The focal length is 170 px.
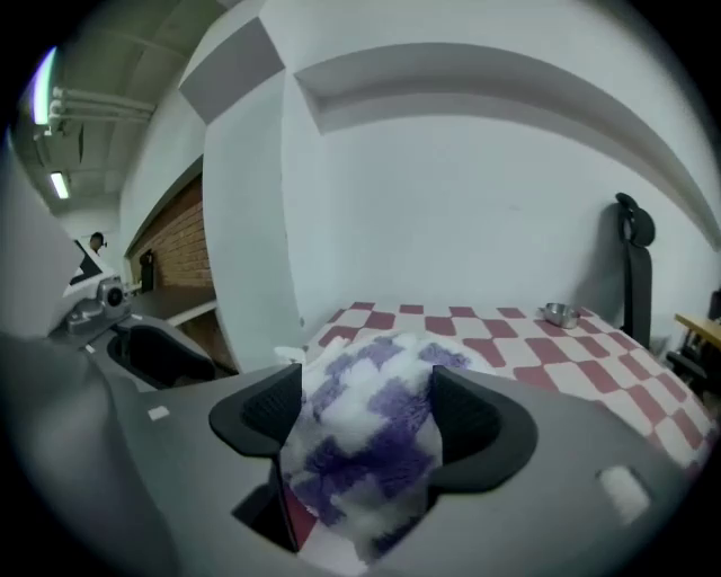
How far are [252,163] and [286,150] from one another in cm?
9.7

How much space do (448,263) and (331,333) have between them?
0.37 metres

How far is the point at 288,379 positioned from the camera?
7.4cm

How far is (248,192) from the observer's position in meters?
0.36

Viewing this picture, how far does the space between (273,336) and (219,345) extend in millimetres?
994

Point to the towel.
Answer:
(366, 451)

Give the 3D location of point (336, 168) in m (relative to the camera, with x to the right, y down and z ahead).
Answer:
(-0.079, -0.358, 0.461)

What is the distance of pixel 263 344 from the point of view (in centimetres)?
51.4

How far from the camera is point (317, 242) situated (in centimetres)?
47.6

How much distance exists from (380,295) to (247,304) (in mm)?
427

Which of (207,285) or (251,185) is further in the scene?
(207,285)

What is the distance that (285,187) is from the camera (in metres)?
0.35

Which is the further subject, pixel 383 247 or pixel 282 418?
pixel 383 247

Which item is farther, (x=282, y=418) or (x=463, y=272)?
(x=463, y=272)

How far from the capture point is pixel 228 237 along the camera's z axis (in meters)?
0.43

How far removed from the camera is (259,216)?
0.37 meters

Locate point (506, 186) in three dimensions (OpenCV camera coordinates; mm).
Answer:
(406, -277, 352)

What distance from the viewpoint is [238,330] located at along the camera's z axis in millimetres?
548
